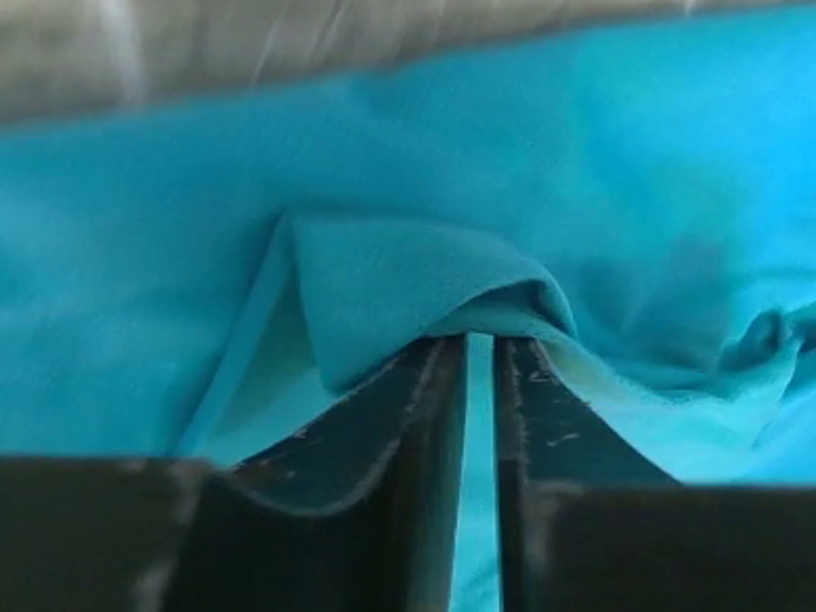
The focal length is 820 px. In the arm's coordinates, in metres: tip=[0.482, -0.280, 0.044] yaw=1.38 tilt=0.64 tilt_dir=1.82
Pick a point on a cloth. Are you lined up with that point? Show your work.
Cloth: at (779, 231)
Where the gripper would land, going straight down: (424, 264)
Offset right in the image: about 0.108 m
Offset up in the image: about -0.033 m, after correcting for the viewing angle (in raw pixels, the point is above the landing spot)
Image right, in the arm's axes = (cos(yaw), sin(yaw)) = (cos(1.38), sin(1.38)) = (0.190, 0.982)
Image up, in the arm's axes = (-sin(yaw), cos(yaw)) = (-0.982, 0.190)
Move = offset right * image right + offset up * image up = 0.108 * (0.190, 0.982) + (-0.033) * (-0.982, 0.190) = (0.053, 0.100) m
New position = tip + move = (0.482, -0.280) + (0.053, 0.100) = (0.535, -0.180) m
Distance to move = sqrt(0.053^2 + 0.100^2) = 0.113 m
Lined up (within 0.02 m)? 0.113 >= 0.02, so no
